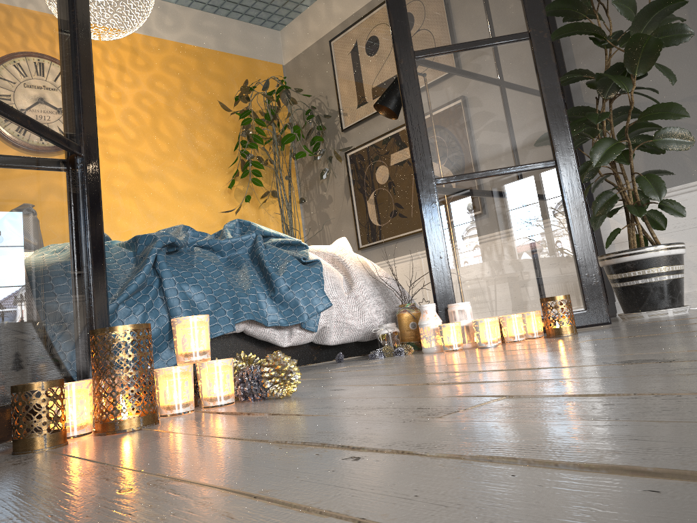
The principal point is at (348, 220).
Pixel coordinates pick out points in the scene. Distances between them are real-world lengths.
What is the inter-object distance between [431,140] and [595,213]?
33.4 inches

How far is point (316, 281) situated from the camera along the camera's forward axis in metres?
2.42

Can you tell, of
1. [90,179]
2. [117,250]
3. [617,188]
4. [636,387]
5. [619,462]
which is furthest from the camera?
[617,188]

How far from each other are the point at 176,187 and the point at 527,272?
3120 mm

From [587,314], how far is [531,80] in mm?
959

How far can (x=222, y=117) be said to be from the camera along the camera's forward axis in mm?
5080

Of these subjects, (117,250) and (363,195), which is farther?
(363,195)

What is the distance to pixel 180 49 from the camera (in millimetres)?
4964

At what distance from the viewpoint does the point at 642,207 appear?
2.62 metres

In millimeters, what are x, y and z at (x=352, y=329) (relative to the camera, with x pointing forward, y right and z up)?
(2470, 18, -447)

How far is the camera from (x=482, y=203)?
2403 mm

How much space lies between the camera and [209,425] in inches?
40.2

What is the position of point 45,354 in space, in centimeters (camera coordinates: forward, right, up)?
(125, -63, -28)

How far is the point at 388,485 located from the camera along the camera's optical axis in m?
0.47

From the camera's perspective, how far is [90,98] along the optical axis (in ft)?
5.28

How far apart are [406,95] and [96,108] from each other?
9.29 feet

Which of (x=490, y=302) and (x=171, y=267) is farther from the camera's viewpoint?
(x=490, y=302)

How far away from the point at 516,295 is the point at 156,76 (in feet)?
11.7

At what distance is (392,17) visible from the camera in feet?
8.40

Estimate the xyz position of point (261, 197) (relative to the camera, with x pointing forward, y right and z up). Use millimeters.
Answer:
(5149, -748, 198)

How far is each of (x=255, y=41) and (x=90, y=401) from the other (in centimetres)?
483

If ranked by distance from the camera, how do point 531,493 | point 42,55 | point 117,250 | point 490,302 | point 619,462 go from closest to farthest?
point 531,493, point 619,462, point 42,55, point 117,250, point 490,302

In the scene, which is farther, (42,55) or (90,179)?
(90,179)
